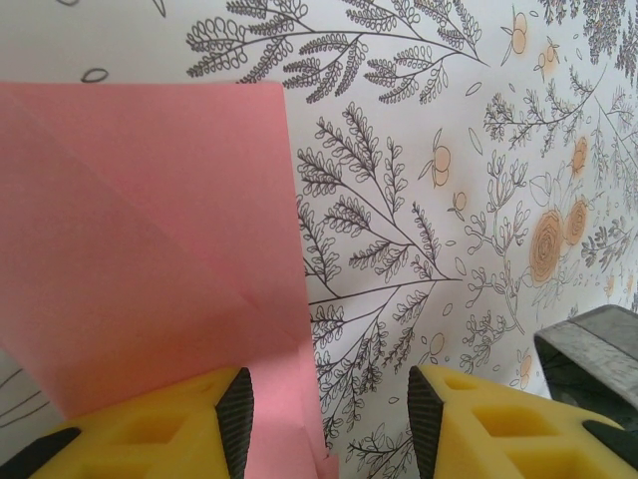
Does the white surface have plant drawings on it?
Yes, it does.
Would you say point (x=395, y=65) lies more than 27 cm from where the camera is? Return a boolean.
false
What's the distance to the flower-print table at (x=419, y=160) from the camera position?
The depth is 12.5 cm.
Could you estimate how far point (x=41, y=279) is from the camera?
It's about 6.3 cm away.
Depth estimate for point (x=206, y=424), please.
It's roughly 6.5 cm from the lens.
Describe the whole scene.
A pink, paper-like sheet with a diagonal crease lies on a white surface printed with dark leafy branches and some orange round shapes. Two yellow and black gripper fingers come in from the bottom edge. A grey object is partly visible at the right edge.
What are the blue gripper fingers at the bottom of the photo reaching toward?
The gripper fingers are yellow and black, not blue, and they are over a pink sheet and a patterned surface.
